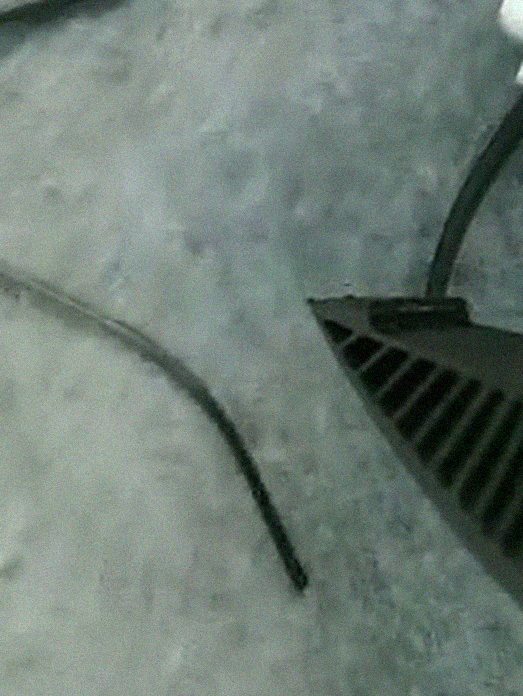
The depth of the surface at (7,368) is 24.0 centimetres.
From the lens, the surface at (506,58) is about 19.9 centimetres away.
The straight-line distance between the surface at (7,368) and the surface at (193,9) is 9.9 centimetres.
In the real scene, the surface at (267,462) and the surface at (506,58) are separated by 10.6 centimetres, point to point.
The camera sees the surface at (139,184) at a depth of 22.1 centimetres.
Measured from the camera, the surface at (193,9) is 20.8 centimetres away.
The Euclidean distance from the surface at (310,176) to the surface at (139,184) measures 4.0 centimetres.
